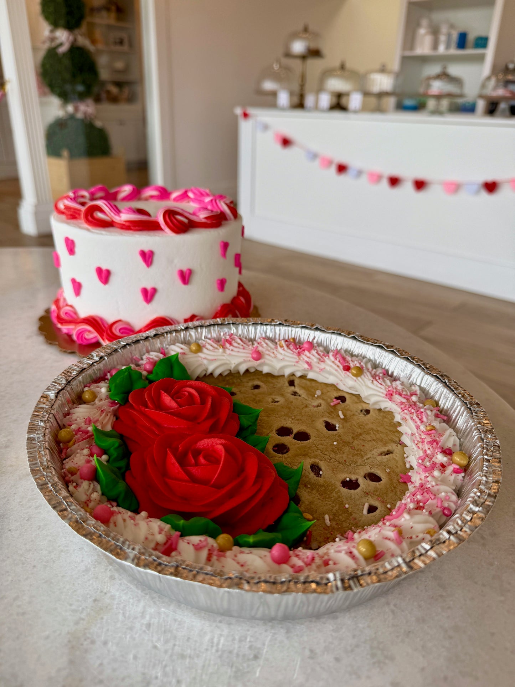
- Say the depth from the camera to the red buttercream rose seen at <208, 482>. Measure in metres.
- 0.370 m
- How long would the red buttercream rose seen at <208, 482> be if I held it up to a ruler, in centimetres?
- 8.0 cm
